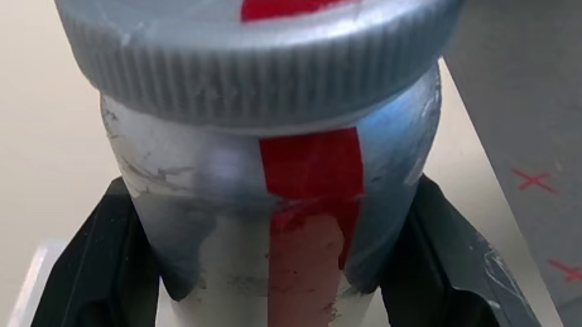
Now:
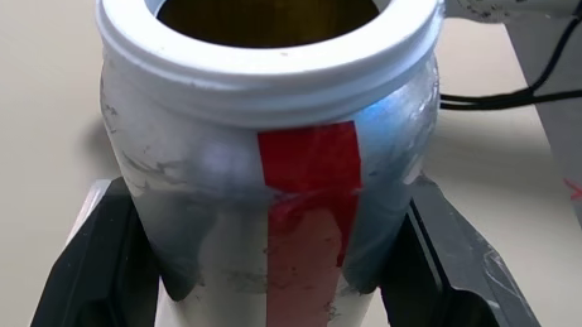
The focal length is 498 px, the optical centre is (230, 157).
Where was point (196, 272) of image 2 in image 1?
on the gripper
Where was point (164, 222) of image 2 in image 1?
on the gripper
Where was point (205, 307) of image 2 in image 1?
on the gripper
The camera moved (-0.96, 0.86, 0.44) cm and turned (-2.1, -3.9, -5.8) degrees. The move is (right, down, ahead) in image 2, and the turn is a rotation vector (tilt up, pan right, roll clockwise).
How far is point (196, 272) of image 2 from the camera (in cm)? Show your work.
In image 1: it moves with the camera, so can't triangulate
Depth ~ 9.3 cm
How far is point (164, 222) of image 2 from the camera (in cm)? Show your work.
In image 1: it moves with the camera, so can't triangulate
Depth ~ 8.7 cm
